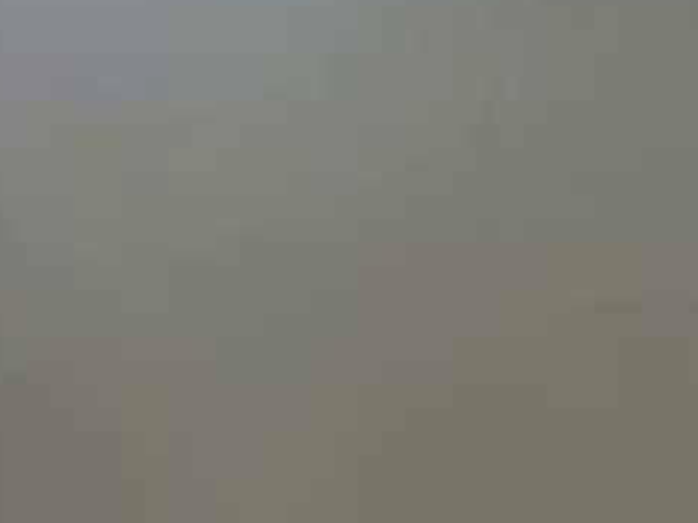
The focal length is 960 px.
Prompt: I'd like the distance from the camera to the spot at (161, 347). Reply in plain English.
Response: The spot at (161, 347) sits about 64.4 cm away.

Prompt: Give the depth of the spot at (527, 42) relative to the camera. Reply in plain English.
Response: Roughly 58.2 cm.

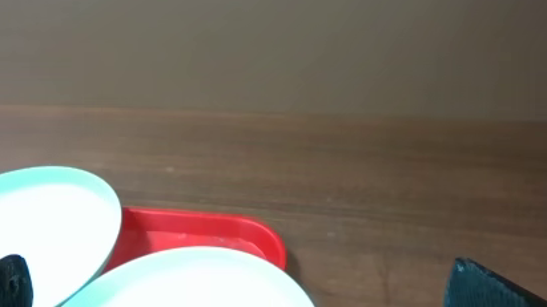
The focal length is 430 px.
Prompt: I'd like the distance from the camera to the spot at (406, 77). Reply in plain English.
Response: The spot at (406, 77) sits about 59.3 cm away.

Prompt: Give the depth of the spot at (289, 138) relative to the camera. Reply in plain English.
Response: Roughly 56.4 cm.

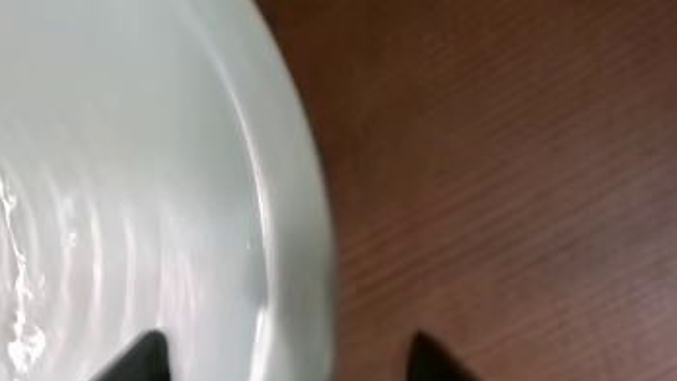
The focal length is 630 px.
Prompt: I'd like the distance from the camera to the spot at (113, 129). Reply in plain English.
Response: The spot at (113, 129) sits about 13.4 cm away.

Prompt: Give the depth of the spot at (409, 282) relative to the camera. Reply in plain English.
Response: Roughly 15.3 cm.

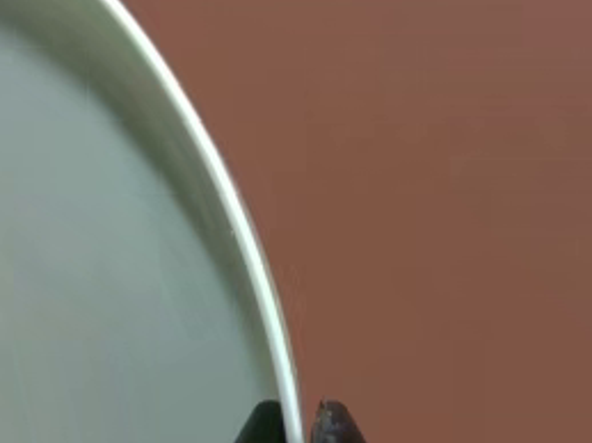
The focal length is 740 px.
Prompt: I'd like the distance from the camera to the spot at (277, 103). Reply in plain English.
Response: The spot at (277, 103) sits about 44.5 cm away.

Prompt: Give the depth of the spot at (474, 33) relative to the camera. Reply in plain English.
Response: Roughly 38.0 cm.

